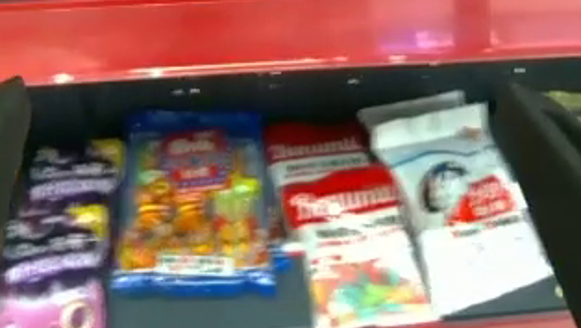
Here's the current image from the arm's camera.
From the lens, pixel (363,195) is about 0.661 meters away.
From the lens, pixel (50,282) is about 0.598 meters away.
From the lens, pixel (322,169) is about 0.706 meters away.
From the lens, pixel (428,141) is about 0.712 meters away.
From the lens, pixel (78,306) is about 0.587 meters away.
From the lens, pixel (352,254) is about 0.638 meters away.
